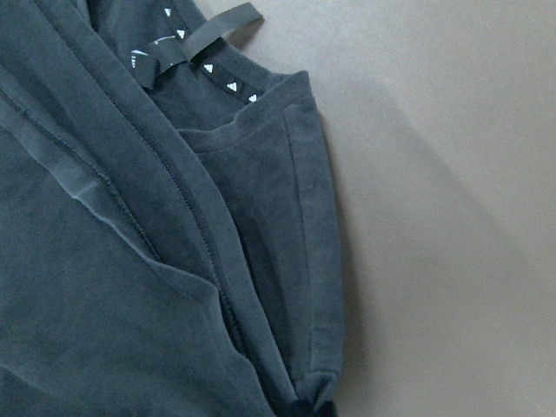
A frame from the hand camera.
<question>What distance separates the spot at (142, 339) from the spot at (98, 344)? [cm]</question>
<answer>It comes to 2.8 centimeters.</answer>
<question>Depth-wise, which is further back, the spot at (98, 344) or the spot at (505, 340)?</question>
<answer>Farther: the spot at (98, 344)</answer>
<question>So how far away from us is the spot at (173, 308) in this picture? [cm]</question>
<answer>The spot at (173, 308) sits about 22.6 centimeters away.</answer>
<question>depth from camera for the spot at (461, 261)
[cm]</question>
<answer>20.8 centimeters.</answer>
